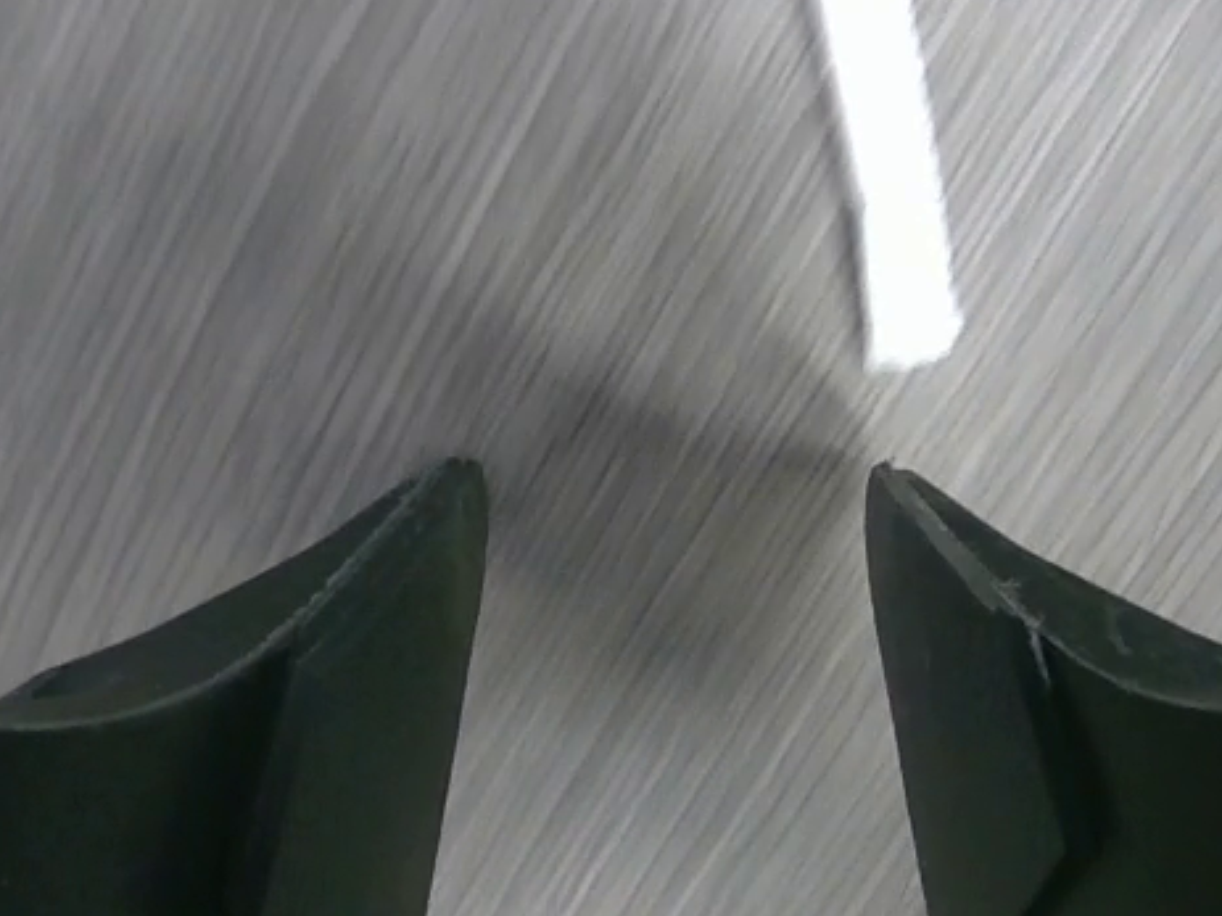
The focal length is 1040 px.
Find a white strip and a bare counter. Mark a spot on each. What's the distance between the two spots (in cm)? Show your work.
White strip: at (867, 62), depth ≈ 14.4 cm
Bare counter: at (246, 114), depth ≈ 13.6 cm
Gap in the image plane ≈ 8.3 cm
Depth gap = 14.4 - 13.6 = 0.8 cm
Distance = √(gap in the image plane² + depth gap²) = √(8.3² + 0.8²) = 8.3 cm
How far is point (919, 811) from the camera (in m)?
0.12
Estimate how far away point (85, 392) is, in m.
0.14
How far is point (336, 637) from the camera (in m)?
0.09
